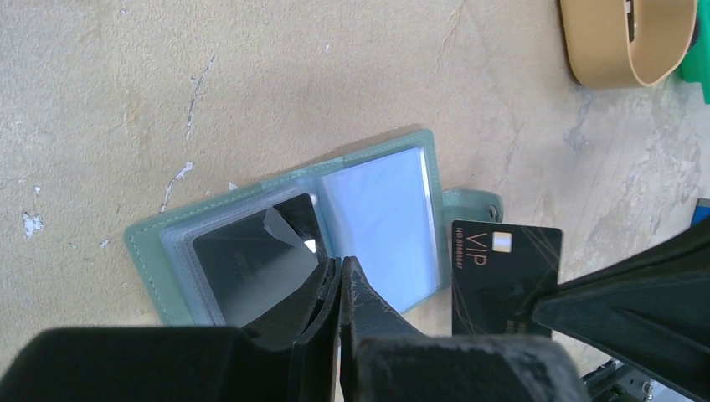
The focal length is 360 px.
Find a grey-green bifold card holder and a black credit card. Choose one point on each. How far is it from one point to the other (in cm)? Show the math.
Grey-green bifold card holder: pixel (228, 251), depth ≈ 15.1 cm
Black credit card: pixel (504, 255), depth ≈ 18.6 cm
Difference across the image ≈ 13.0 cm
Depth difference = 18.6 - 15.1 = 3.5 cm
Distance = √(difference across the image² + depth difference²) = √(13.0² + 3.5²) = 13.5 cm
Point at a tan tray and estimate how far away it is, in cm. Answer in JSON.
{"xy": [614, 63], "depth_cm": 23.8}
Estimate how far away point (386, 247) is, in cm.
19.8
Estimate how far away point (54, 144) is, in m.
0.128
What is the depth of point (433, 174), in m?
0.217
